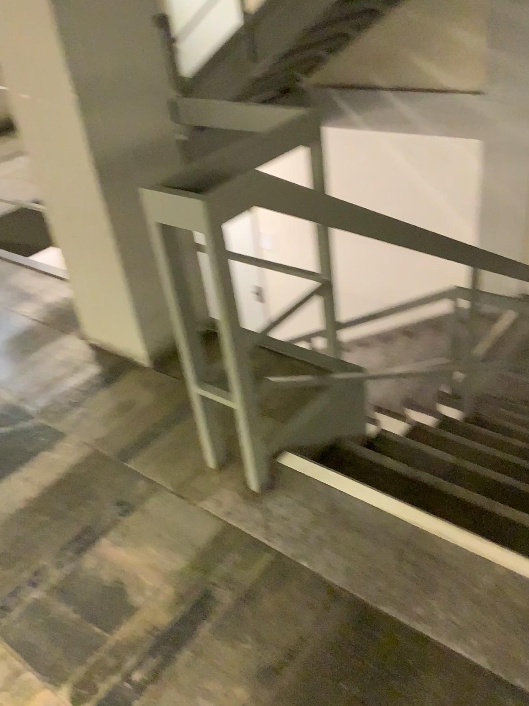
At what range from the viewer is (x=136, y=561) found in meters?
1.75

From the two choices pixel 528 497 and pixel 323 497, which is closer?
pixel 323 497

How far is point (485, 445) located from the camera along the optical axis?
9.08 ft

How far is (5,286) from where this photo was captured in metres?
3.34

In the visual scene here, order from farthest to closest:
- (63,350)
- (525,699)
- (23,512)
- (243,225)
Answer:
(63,350) > (243,225) > (23,512) > (525,699)

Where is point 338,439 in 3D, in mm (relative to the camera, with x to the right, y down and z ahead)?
(265, 309, 2326)

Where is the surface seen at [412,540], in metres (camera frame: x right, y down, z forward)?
(0.39, 0.49, 1.70)

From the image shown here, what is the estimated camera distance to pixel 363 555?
168 cm

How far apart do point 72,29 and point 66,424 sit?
1266 millimetres

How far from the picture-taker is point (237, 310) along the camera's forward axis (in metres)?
2.31

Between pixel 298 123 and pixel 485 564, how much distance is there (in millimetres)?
1320

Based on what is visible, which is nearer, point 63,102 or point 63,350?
point 63,102

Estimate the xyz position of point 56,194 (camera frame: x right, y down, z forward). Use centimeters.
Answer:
(-74, -57, 232)

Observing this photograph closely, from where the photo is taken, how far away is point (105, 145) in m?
2.12

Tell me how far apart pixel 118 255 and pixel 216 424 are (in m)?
0.72

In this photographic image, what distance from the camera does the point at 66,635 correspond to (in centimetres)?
159

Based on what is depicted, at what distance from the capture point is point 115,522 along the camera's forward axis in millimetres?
1874

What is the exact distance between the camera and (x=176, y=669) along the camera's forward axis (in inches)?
58.1

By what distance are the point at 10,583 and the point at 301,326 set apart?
1324mm

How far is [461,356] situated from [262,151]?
1.66 m

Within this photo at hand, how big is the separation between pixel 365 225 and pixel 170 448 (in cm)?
95

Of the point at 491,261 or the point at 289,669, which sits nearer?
the point at 289,669

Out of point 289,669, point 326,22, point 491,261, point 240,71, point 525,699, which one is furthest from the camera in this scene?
point 240,71
